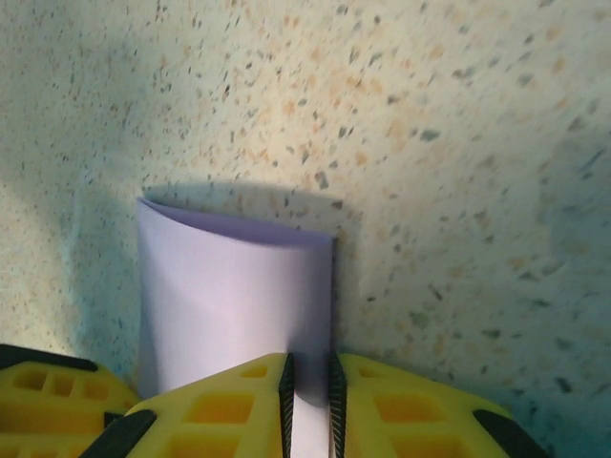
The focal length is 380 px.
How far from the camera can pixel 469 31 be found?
0.232ft

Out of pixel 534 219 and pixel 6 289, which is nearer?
pixel 534 219

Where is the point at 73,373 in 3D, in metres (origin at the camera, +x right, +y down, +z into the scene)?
(-0.095, 0.057, 0.150)

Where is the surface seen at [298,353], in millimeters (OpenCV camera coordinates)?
(-2, 32, 100)

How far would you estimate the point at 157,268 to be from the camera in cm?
13.9

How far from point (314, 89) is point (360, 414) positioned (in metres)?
0.074

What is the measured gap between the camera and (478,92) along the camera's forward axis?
0.232ft

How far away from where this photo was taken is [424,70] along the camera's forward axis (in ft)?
0.252

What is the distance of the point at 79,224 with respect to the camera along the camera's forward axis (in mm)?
184

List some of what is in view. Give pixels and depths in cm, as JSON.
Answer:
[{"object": "table", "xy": [430, 143], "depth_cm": 7.7}, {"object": "paper", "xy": [230, 297], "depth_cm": 11.3}]

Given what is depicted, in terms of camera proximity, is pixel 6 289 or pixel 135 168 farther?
pixel 6 289

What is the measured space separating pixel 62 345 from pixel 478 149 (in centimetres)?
23.5

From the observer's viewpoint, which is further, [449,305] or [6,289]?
[6,289]

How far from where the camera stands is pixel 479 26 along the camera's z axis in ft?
0.229

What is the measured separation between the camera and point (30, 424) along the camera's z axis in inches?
5.17

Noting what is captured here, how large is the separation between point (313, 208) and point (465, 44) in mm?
49

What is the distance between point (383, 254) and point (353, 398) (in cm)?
3.2

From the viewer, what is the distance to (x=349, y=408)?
66 mm
